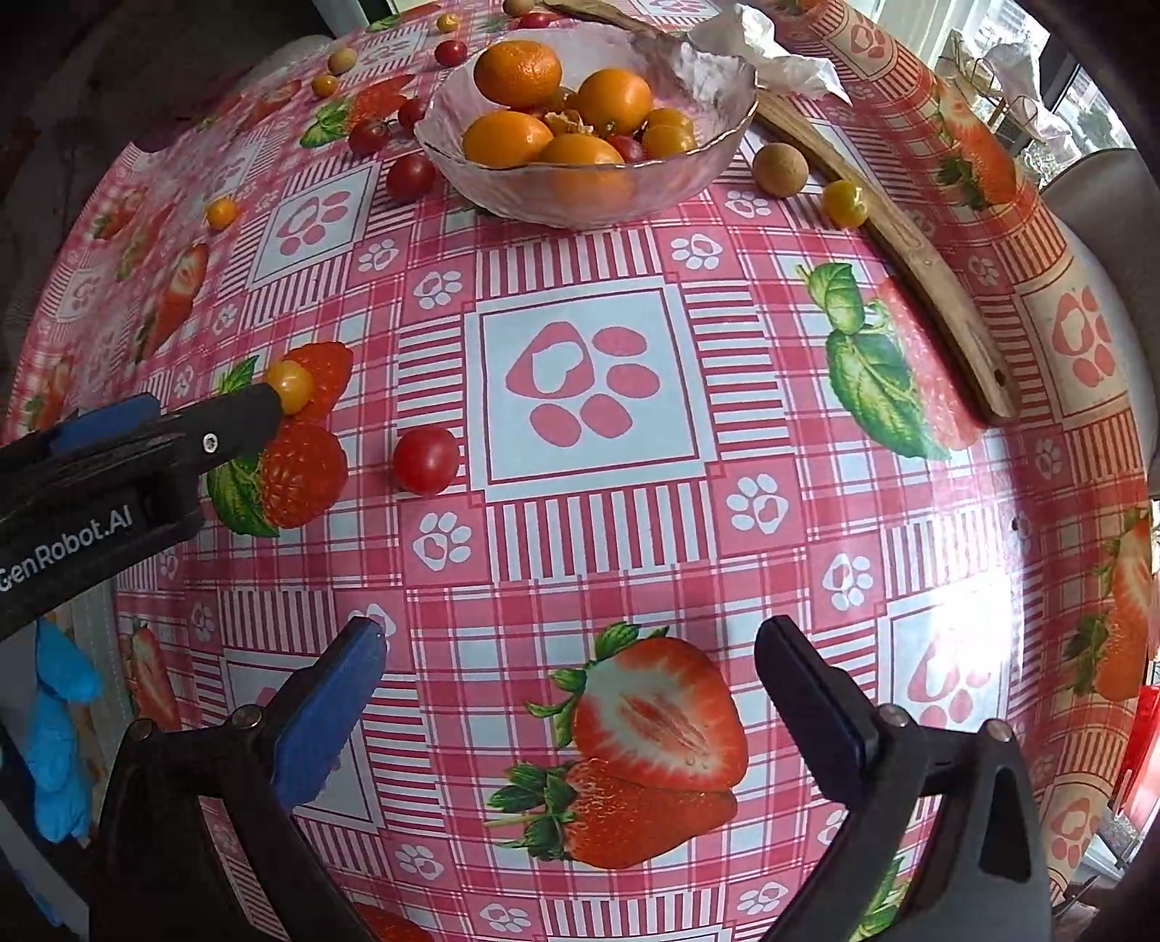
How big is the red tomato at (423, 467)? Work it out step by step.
Physical span ≈ 2.1 cm
Opposite edges: (417, 495), (434, 425)
Apparent span = √((434 - 417)² + (495 - 425)²) = 72 px
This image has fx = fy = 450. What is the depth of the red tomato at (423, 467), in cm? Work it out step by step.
Depth = focal length · physical span / apparent span = 450 · 2.1 / 72 = 13.1 cm
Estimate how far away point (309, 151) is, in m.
0.19
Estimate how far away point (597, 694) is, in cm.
12.4
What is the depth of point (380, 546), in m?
0.14
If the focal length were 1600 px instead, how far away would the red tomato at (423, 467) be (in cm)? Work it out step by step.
Depth = focal length · physical span / apparent span = 1600 · 2.1 / 72 = 46.7 cm
